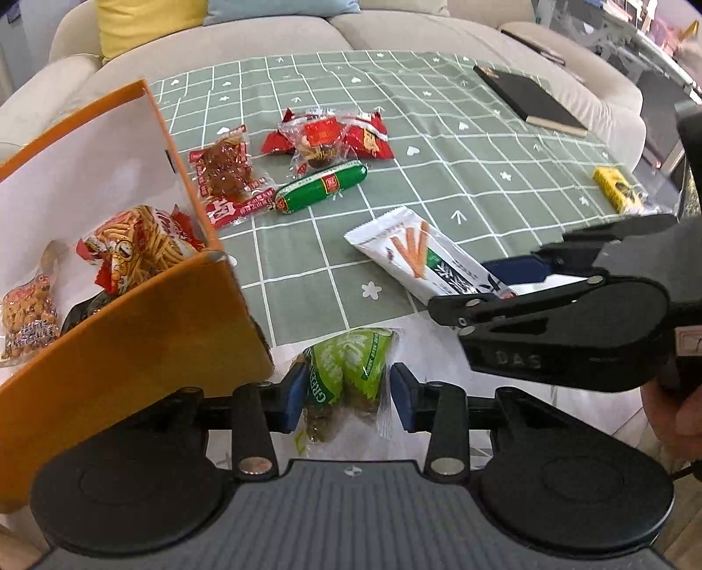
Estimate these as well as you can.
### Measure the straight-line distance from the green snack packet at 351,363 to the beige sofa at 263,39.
70.9 centimeters

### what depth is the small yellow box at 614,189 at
30.4 centimeters

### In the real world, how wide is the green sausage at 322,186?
2.3 centimeters

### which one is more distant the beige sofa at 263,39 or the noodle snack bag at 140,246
the beige sofa

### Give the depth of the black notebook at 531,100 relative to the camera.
42.1 centimeters

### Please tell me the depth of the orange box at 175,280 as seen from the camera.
8.8 centimeters

